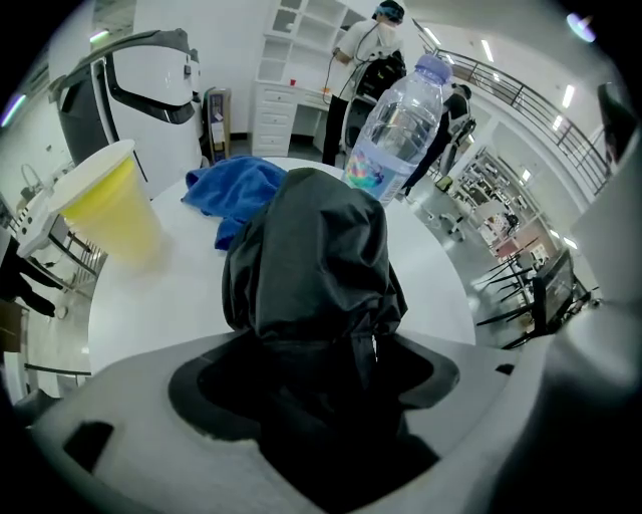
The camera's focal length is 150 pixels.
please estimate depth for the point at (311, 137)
197.4 cm
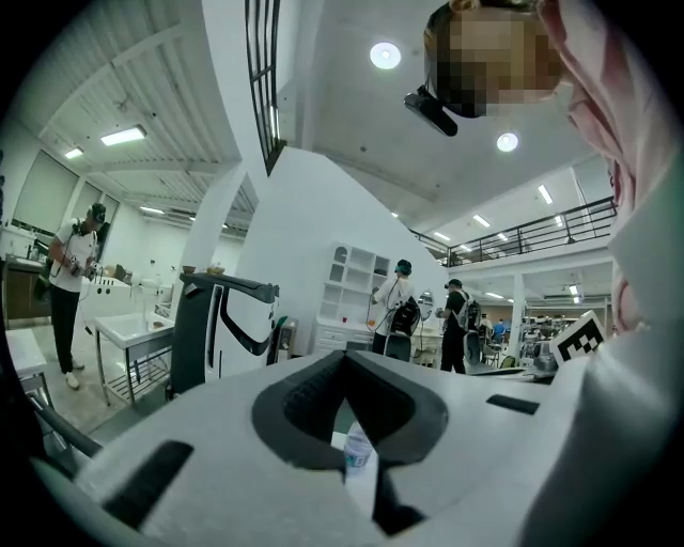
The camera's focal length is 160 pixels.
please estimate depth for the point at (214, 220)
133.0 cm
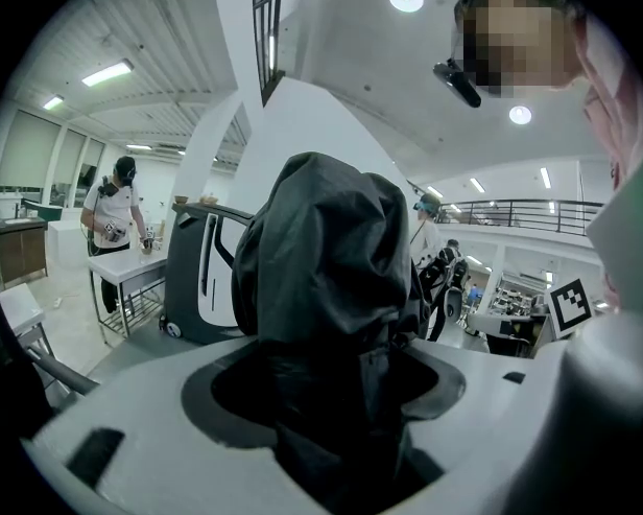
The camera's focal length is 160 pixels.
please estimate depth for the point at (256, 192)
215.1 cm
